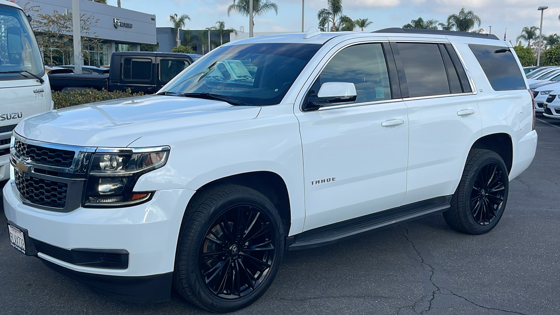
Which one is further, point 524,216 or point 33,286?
point 524,216

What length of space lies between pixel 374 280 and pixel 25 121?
2.85 metres

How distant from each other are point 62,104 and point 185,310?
19.4ft

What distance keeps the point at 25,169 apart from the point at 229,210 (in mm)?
1344

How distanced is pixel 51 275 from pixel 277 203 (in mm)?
1894

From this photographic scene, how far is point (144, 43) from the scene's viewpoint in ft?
172

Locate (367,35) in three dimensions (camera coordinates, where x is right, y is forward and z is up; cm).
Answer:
(73, 468, 101)

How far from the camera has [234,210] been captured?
3.66 m

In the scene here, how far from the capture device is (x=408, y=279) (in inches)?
174

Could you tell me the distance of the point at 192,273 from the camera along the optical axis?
3440 mm

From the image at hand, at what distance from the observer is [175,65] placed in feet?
38.1

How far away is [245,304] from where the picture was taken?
3805mm

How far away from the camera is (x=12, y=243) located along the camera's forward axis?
3756mm

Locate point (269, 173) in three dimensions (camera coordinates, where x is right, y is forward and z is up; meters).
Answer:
(-0.08, 3.83, -0.11)

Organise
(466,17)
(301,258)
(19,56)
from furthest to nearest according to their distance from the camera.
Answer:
(466,17), (19,56), (301,258)

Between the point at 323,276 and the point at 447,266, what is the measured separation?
1.11 m

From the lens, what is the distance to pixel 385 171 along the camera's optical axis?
4.46 metres

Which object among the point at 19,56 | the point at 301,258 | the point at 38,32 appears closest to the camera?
the point at 301,258

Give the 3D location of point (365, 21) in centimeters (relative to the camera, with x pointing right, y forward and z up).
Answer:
(966, 6359, 1531)

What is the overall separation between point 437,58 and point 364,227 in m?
1.81

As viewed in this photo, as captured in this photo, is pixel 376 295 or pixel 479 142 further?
pixel 479 142

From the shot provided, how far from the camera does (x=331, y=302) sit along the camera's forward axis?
157 inches

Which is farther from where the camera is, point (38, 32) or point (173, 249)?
point (38, 32)
